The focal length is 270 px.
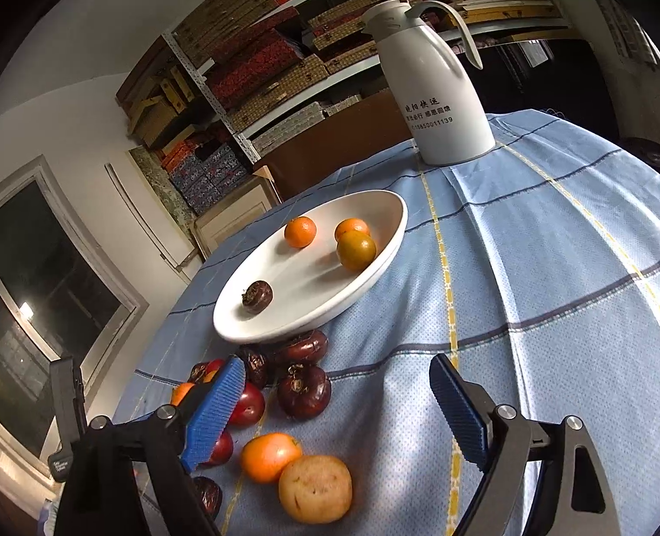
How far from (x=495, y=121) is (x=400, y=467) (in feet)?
1.980

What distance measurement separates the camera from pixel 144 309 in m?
1.173

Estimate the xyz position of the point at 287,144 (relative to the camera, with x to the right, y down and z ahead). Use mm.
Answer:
(-209, -605, 1198)

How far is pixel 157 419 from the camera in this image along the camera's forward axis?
60 millimetres

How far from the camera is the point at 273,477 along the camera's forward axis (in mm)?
119

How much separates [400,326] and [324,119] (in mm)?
1175

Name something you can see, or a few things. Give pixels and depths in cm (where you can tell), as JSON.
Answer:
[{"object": "white jug", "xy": [436, 86], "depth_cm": 30.3}, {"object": "dark window", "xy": [46, 294]}, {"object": "blue checked cloth", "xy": [553, 259], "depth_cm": 14.9}]

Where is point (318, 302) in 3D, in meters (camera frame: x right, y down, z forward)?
(-0.011, 0.033, 0.256)

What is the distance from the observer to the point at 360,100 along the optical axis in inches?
42.45

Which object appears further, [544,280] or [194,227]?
[194,227]

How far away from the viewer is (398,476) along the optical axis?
0.103m

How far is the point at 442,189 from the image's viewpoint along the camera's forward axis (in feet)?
1.060

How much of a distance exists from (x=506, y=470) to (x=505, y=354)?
0.349ft

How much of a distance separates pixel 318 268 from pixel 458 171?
25.1 centimetres

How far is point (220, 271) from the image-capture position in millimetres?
560

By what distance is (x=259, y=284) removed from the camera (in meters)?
0.305

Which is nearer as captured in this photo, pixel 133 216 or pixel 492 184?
pixel 492 184

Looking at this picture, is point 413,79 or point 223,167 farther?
point 223,167
